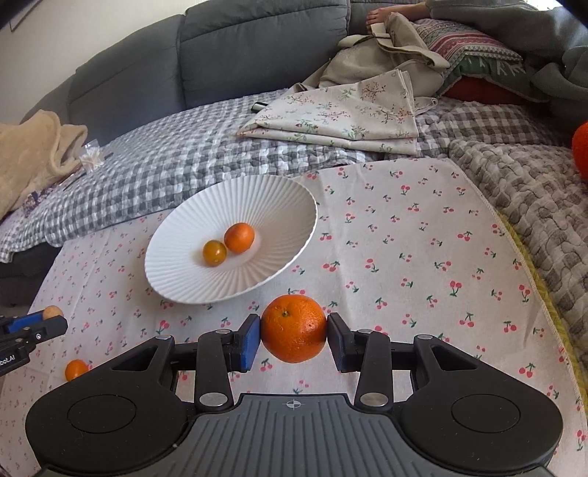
Input: Please tell me the depth of pixel (251, 261) as seen from the camera.
Output: Around 0.305 metres.
Input: Please tell me the depth of pixel (366, 178) as seen from the camera.
Output: Around 0.359 metres.
Input: Please tell me the depth of pixel (472, 303) as seen from the camera.
Output: Around 0.212 metres.
Input: Please tell me the depth of pixel (193, 99) as seen from the camera.
Output: Around 0.782 metres.
Input: Please tell me the depth of pixel (256, 204) as seen from the camera.
Output: Around 0.359 metres.
Input: Please tell me the depth of pixel (167, 114) as seen from the camera.
Output: Around 0.801 metres.
Input: Is pixel (437, 301) more distant from the camera than 0.3 metres? (yes/no)
Output: no
Input: Could you tell me how far apart pixel (366, 178) and pixel (193, 99) really are?
Output: approx 0.742 metres
